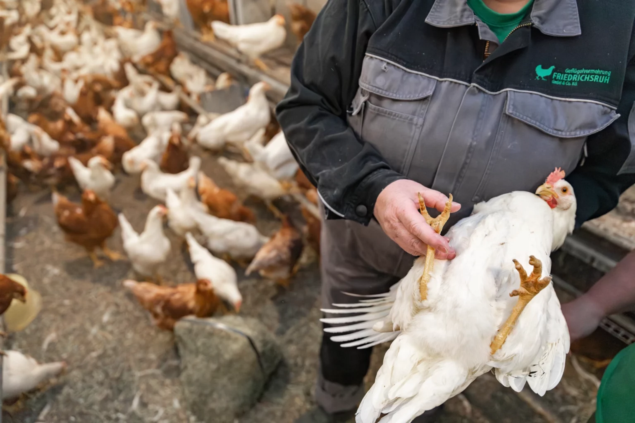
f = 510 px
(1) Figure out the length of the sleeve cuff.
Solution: It's 13.5 centimetres long.
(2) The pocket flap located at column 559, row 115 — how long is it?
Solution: That's around 16.3 centimetres.
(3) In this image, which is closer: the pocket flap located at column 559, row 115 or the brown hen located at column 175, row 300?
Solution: The pocket flap is nearer the lens.
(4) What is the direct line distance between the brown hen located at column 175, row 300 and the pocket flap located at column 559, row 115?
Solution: Estimated: 124.2 centimetres.
